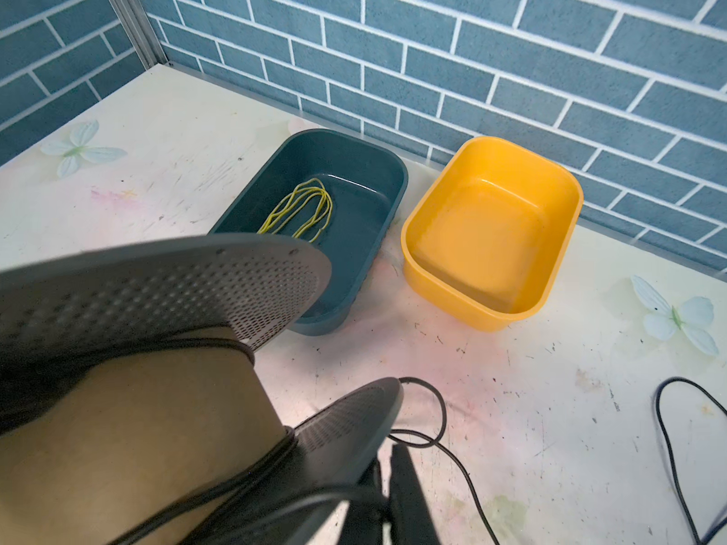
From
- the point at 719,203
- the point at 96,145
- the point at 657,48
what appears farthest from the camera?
the point at 96,145

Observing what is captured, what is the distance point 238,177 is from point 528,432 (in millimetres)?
473

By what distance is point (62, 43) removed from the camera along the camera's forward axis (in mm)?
528

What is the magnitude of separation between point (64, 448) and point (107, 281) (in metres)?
0.052

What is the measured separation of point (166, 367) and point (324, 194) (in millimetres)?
355

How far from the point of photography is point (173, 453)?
9.1 cm

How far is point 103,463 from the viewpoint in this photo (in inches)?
3.34

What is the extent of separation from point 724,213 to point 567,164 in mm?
194

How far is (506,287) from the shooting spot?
1.222ft

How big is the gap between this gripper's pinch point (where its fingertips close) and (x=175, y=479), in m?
0.059

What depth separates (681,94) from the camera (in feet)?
1.016

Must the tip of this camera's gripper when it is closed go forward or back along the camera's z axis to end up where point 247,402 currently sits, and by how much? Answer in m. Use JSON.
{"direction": "forward", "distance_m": 0.023}

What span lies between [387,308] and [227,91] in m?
0.473

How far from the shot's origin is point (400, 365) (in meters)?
0.326

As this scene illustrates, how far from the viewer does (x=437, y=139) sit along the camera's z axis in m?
0.487

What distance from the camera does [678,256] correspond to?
42.1 cm

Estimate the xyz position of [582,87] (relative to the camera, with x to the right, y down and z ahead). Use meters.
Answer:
(0.255, -0.200, 0.347)

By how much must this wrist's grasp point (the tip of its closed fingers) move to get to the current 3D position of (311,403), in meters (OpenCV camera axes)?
(-0.057, 0.069, 0.215)

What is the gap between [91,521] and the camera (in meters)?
0.082

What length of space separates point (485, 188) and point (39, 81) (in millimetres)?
697

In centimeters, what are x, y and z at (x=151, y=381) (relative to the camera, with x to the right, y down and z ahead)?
(-6.3, 3.1, 9.6)

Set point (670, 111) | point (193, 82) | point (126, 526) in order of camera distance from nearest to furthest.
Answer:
point (126, 526) → point (670, 111) → point (193, 82)

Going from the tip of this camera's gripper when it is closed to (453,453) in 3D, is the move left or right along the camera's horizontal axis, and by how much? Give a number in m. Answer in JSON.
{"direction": "right", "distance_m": 0.082}

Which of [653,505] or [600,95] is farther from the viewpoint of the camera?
[600,95]

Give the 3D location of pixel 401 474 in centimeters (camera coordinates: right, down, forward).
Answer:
(1.0, 4.9, 7.6)

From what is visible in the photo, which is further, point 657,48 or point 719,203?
point 719,203
